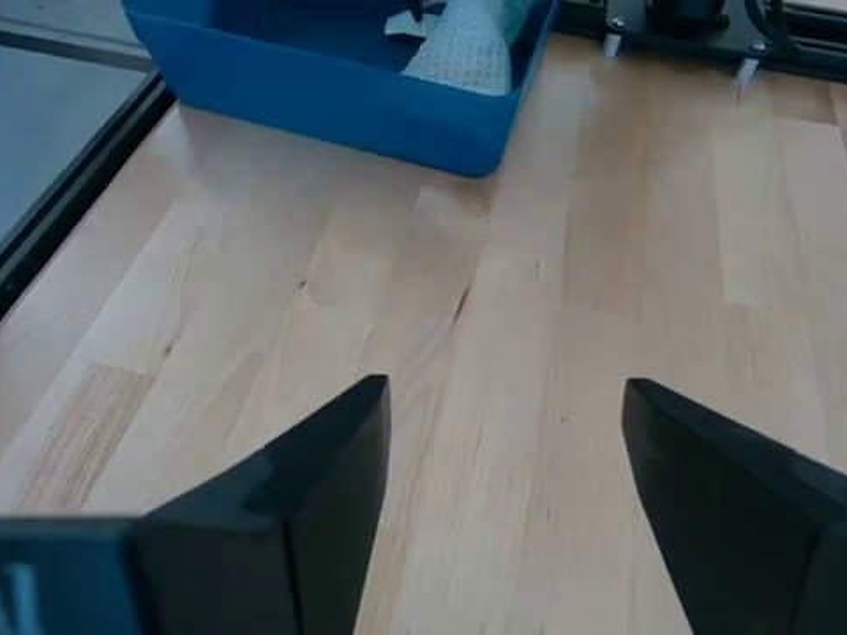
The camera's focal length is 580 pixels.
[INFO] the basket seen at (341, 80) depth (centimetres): 34
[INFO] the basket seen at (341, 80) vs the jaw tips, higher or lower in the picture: higher
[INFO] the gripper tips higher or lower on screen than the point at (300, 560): higher
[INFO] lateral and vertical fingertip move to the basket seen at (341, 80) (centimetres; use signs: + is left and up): (+7, +7)
